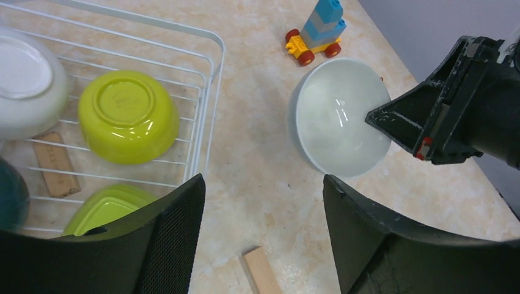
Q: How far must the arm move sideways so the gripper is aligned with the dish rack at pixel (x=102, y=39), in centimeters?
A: left: 23.5
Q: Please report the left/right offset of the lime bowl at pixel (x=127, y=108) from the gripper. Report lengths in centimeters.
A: left: 14.6
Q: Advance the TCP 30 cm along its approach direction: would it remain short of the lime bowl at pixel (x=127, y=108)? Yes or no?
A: no
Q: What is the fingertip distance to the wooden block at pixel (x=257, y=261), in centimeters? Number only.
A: 21.1
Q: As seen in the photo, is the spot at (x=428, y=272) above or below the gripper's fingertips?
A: below
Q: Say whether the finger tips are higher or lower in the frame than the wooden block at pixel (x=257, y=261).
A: higher
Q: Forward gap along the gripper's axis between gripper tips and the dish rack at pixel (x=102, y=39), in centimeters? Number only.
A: 28.1
